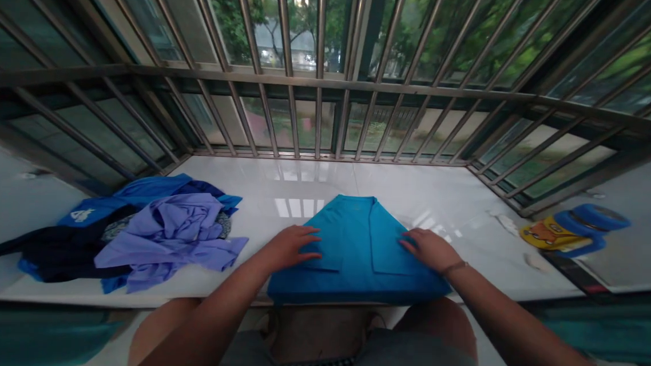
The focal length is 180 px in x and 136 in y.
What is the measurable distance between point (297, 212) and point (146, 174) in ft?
3.01

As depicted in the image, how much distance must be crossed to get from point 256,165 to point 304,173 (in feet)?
0.82

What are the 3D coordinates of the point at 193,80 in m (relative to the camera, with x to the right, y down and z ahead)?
(-0.438, -0.449, 0.604)

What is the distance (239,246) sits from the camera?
20.58 inches

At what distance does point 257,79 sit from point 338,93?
11.13 inches

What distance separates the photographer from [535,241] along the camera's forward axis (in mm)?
537

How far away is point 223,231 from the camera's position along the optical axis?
1.819 ft

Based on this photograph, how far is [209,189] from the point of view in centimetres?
70.1

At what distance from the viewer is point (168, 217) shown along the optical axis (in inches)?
18.45

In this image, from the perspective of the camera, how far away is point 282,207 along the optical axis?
4.541ft

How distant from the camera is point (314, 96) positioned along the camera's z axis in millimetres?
702

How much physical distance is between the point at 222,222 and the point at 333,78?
0.72 metres

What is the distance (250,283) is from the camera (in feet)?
1.13

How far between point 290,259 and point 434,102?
865 mm

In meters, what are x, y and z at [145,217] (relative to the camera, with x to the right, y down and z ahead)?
(-0.415, 0.106, 0.437)

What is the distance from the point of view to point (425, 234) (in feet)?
1.48

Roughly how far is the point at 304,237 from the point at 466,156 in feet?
3.33

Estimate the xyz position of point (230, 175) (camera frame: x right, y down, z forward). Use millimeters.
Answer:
(-553, -59, 1077)
